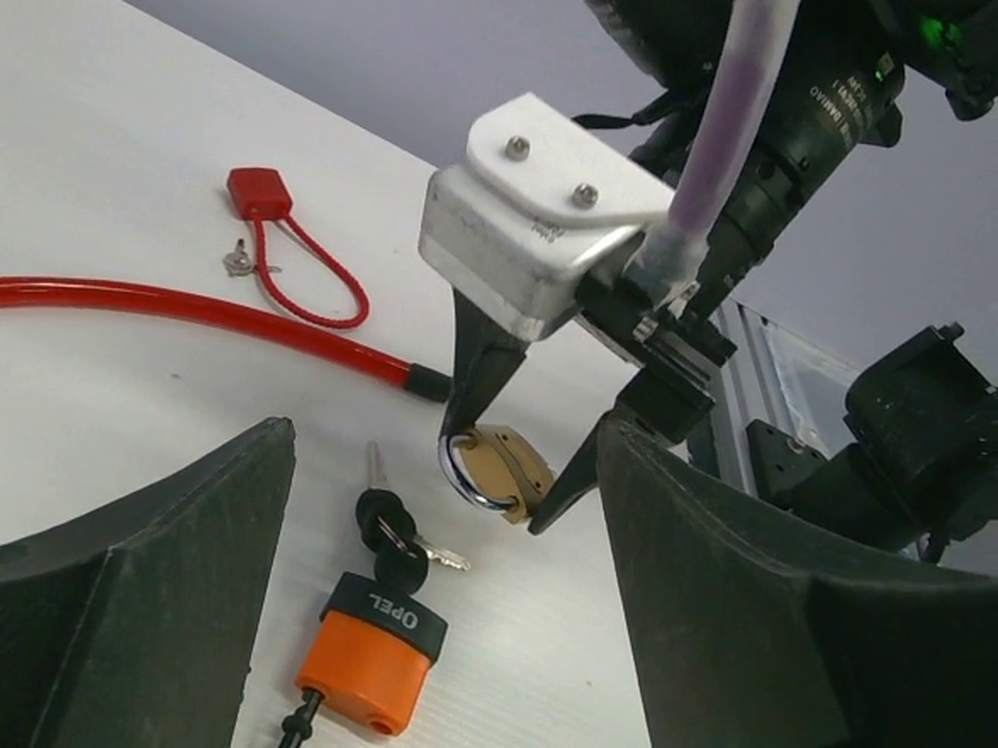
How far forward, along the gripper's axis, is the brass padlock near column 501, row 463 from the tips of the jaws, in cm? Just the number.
5.9
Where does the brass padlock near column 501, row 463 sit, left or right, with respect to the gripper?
right
